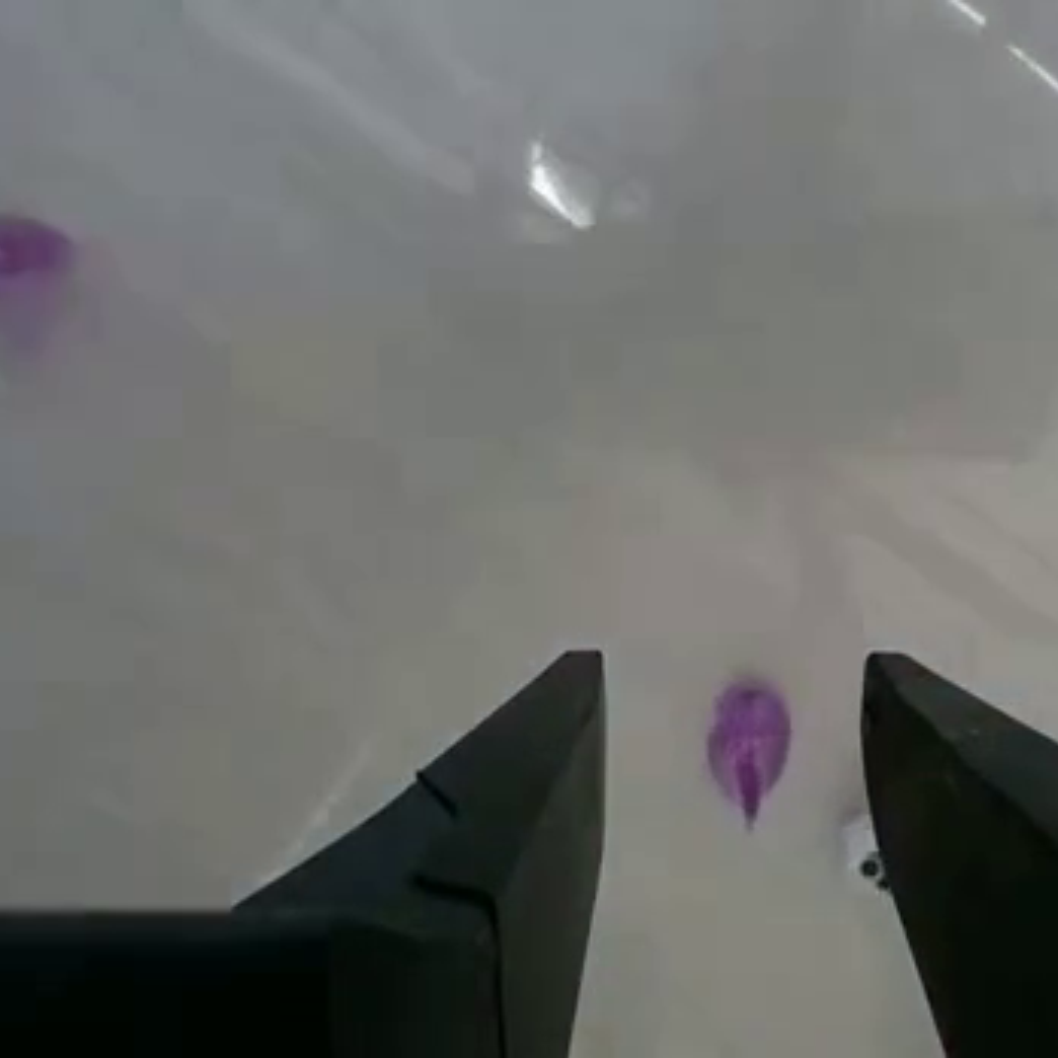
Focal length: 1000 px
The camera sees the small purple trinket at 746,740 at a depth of 18 cm.
